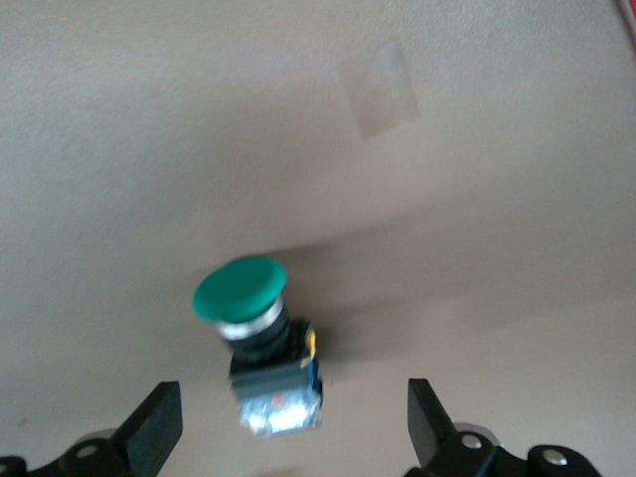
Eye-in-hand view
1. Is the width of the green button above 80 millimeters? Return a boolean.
False
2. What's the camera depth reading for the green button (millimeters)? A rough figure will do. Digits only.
154
